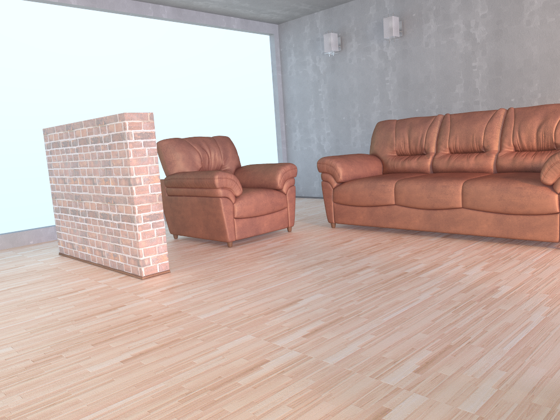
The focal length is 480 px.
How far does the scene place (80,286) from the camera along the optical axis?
3.06m

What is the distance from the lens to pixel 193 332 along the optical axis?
85.0 inches

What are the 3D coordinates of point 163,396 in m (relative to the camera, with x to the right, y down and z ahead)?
(-0.39, 0.62, 1.61)

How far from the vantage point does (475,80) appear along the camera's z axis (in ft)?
16.5

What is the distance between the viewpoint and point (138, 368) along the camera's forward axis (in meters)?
1.83

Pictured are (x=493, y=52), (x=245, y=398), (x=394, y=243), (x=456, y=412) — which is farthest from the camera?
(x=493, y=52)

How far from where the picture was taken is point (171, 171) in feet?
14.0

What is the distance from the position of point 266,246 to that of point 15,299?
1.77 m

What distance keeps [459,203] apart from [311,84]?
3.59 metres

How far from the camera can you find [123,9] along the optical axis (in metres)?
5.27

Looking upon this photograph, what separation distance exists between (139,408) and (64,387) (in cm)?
37

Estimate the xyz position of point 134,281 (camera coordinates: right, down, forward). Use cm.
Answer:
(-92, 46, 307)

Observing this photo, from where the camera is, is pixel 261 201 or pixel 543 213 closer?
pixel 543 213

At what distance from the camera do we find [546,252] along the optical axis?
3.08m

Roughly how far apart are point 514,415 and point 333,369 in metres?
0.59

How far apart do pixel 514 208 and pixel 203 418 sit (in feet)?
8.57

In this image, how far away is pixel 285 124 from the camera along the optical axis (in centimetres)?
706

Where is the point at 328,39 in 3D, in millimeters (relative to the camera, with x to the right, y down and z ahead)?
(607, -2136, 6080)

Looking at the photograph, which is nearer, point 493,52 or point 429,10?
point 493,52

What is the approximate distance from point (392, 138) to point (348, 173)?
680mm

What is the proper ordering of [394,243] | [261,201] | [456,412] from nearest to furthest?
[456,412]
[394,243]
[261,201]

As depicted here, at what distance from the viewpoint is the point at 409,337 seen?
76.4 inches

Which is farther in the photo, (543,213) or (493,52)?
(493,52)
